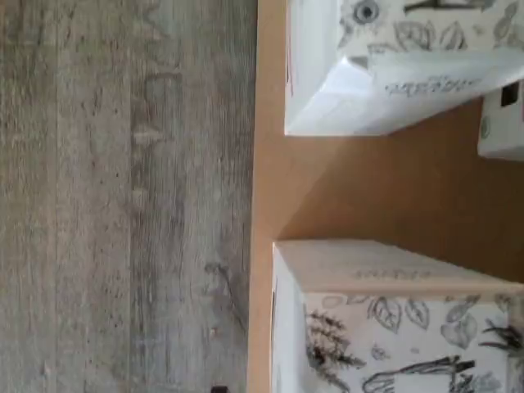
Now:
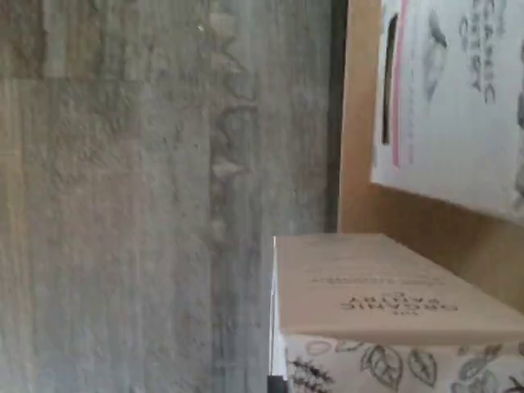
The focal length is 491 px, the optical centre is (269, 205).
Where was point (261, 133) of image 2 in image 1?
[184, 100]
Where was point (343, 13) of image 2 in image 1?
out of view
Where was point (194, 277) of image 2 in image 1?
[112, 249]
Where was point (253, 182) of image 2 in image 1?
[175, 150]
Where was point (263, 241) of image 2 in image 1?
[186, 211]
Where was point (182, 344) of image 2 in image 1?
[99, 320]
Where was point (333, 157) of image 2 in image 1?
hidden
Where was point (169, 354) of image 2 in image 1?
[83, 331]
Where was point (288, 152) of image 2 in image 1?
[212, 120]
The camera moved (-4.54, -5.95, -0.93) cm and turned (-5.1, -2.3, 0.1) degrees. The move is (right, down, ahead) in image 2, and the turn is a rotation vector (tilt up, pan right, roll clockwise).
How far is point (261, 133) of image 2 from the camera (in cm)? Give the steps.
Match in image 1: (184, 100)
Lens distortion: small
Corrected for the turn = (184, 100) rotated by (5.1, 2.3, -0.1) degrees = (202, 54)
Disparity in y = 54 - 133 = -79 px
Pixels from centre = 54 - 205 = -151 px
Depth = (focal length · move down - pixels from centre · move ahead) / disparity = (491 · (-5.95) - (-151) · (-0.93)) / (-79) = (-2921.45 - 140.43) / (-79) = -3061.88 / (-79) = 38.8 cm
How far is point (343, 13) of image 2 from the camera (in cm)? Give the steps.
Match in image 1: out of view, so can't triangulate
Estimated depth ≈ 38.5 cm
